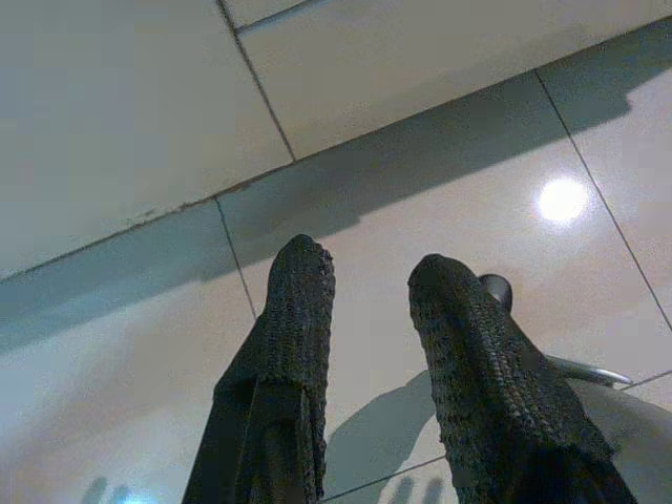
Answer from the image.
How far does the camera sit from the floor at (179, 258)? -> 688 millimeters
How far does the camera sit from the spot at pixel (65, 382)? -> 678 millimeters
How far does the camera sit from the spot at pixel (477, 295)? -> 77 millimeters
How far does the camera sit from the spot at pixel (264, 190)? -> 690 millimeters
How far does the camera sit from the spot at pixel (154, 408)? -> 660 millimeters
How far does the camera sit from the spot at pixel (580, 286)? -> 629 millimeters
